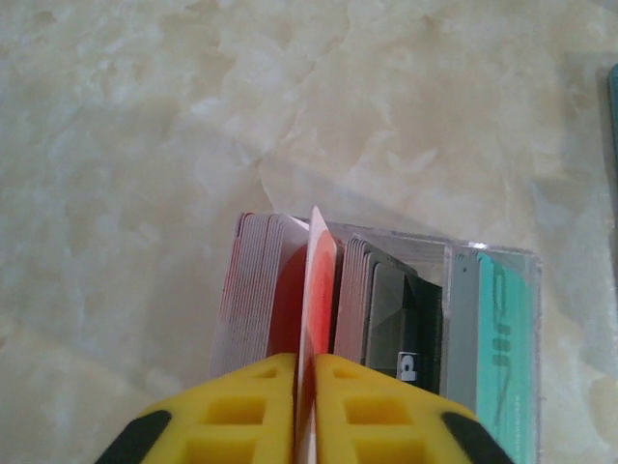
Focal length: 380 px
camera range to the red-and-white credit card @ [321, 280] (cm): 10.5
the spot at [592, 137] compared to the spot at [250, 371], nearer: spot at [250, 371]
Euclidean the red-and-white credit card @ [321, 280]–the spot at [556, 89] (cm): 18.2
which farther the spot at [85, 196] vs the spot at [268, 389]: spot at [85, 196]
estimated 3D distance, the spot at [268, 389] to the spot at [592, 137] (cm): 20.7
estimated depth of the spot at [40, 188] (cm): 22.7
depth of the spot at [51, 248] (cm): 21.5
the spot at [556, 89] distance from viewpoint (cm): 19.8
